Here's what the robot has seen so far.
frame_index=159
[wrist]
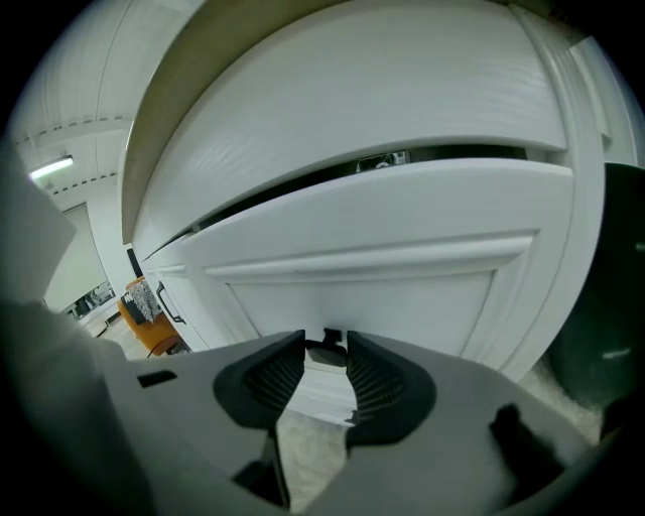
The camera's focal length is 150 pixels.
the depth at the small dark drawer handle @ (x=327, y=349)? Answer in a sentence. From the lens, the small dark drawer handle @ (x=327, y=349) is about 101 mm away.
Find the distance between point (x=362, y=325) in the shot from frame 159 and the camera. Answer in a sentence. Point (x=362, y=325) in the shot from frame 159 lies at roughly 106 mm from the camera.
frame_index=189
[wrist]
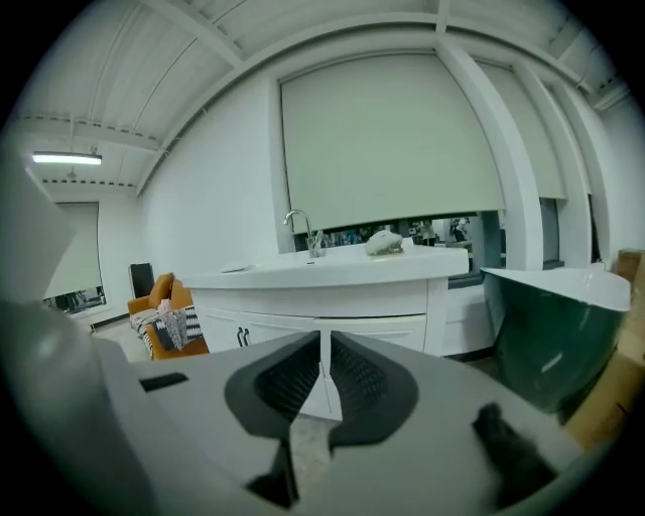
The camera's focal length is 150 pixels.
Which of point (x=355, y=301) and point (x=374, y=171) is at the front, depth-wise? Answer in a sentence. Looking at point (x=355, y=301) and point (x=374, y=171), what sits nearer the lens is point (x=355, y=301).
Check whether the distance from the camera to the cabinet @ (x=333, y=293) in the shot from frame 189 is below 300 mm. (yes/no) No
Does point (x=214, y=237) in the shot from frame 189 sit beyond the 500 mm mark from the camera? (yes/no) Yes
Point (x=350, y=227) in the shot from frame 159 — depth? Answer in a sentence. Seen from the camera, point (x=350, y=227) in the shot from frame 159 lies at a depth of 67 mm.
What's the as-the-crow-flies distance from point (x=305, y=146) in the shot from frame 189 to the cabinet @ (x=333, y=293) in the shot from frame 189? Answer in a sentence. Between point (x=305, y=146) in the shot from frame 189 and the cabinet @ (x=333, y=293) in the shot from frame 189, the distance is 1181 mm.
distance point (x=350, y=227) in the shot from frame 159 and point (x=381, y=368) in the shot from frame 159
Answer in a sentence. Measured point to point, point (x=350, y=227) in the shot from frame 159 and point (x=381, y=368) in the shot from frame 159 are 73 mm apart.
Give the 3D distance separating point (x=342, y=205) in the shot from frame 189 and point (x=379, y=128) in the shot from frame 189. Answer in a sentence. As the crow flies, point (x=342, y=205) in the shot from frame 189 to point (x=379, y=128) in the shot from frame 189 is 633 mm.
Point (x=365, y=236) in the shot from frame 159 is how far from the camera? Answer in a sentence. The distance between the lens and point (x=365, y=236) in the shot from frame 159 is 67 mm.
